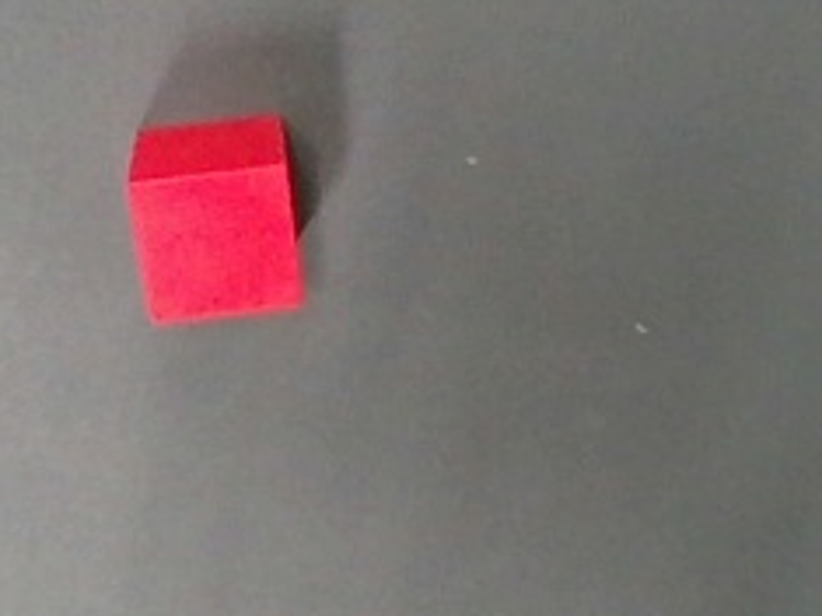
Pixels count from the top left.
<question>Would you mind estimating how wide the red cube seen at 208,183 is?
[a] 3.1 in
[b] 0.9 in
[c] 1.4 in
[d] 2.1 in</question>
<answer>c</answer>
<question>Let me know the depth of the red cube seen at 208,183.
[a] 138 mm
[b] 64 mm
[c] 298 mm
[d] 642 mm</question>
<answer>c</answer>
